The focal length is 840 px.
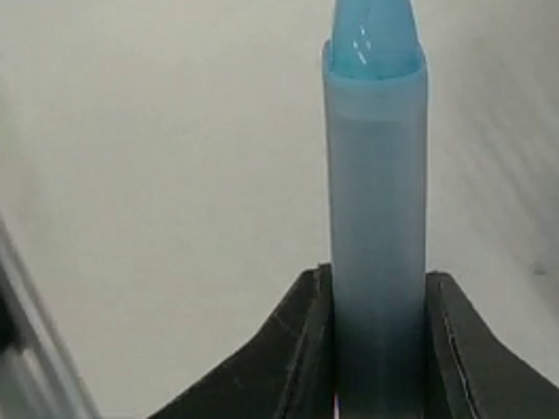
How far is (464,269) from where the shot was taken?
222mm

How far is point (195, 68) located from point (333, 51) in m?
0.17

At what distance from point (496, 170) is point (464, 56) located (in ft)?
0.10

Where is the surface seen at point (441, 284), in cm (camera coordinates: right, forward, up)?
(2.5, 12.9, -1.2)

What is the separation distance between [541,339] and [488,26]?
0.272ft

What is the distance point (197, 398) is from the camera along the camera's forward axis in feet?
0.30

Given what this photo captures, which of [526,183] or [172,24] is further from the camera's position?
[172,24]

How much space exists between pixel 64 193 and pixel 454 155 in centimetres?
15.2

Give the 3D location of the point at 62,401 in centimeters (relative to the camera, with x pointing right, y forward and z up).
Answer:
(-7.5, 31.1, -6.7)

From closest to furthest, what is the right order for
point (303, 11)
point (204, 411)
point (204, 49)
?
point (204, 411) < point (303, 11) < point (204, 49)

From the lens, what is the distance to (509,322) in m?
0.21

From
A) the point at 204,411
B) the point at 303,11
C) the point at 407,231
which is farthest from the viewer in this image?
the point at 303,11

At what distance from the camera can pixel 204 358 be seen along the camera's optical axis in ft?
0.91

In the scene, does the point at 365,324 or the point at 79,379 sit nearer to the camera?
the point at 365,324

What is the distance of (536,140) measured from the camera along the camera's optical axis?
0.681ft

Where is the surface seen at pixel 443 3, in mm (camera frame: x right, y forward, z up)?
(45, 220, 56)

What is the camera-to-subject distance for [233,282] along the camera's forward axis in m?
0.27

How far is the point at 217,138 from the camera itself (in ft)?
0.88

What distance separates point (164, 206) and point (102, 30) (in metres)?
0.07

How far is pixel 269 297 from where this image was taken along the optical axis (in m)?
0.26

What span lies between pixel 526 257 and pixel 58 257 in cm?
17.5

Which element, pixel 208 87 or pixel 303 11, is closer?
pixel 303 11

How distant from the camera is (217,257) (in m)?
0.27
